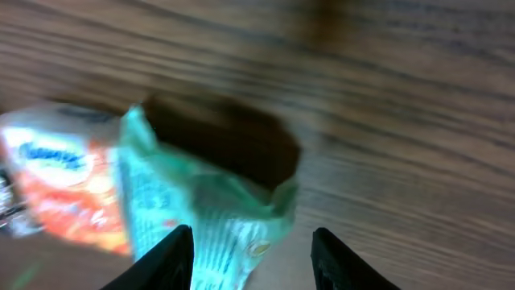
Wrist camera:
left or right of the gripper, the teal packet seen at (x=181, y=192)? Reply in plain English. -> To grasp the teal packet, the jaws have to slide left.
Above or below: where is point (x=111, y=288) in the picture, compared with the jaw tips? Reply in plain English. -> In the picture, point (x=111, y=288) is below the jaw tips.
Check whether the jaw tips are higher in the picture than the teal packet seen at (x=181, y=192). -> No.
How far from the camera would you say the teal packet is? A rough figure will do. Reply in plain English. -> The camera's distance to the teal packet comes out to 10 centimetres.
